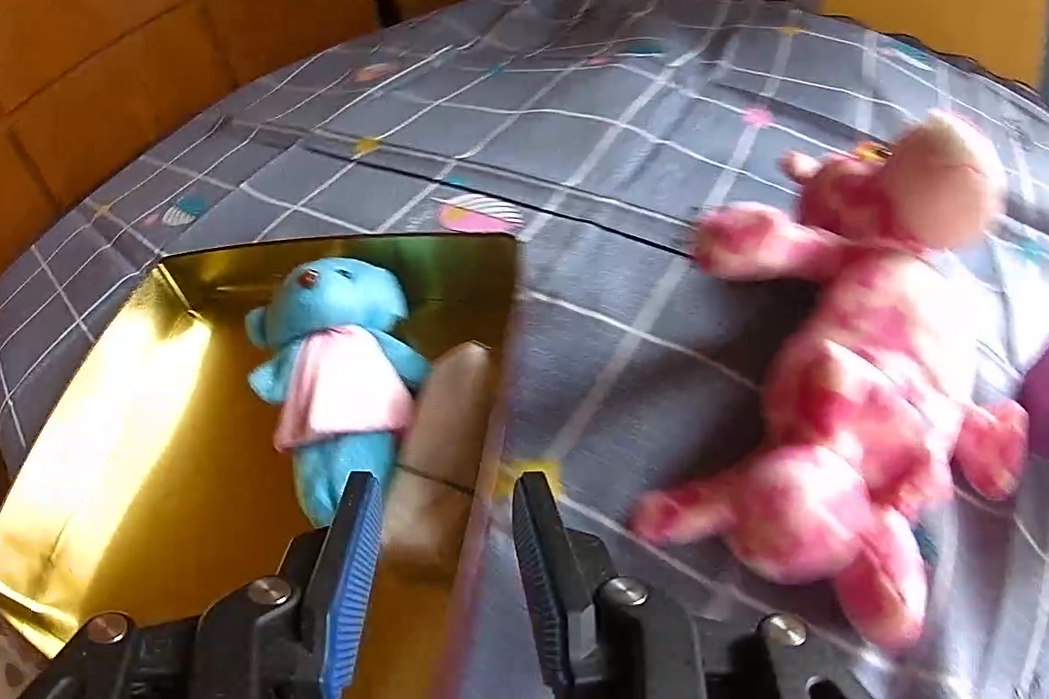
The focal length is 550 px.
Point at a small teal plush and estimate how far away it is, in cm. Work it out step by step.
Location: (341, 377)
Edge pixels: (282, 408), (417, 351)
Size in pixels = √((417 - 282)² + (408 - 351)²) = 147 px
Actual size ≈ 7.7 cm
Depth = focal length · actual size / size in pixels = 550 · 7.7 / 147 = 28.8 cm
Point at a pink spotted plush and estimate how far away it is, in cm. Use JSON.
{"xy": [869, 412], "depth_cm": 15.2}
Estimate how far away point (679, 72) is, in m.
0.475
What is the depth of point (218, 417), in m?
0.323
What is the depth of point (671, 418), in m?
0.251
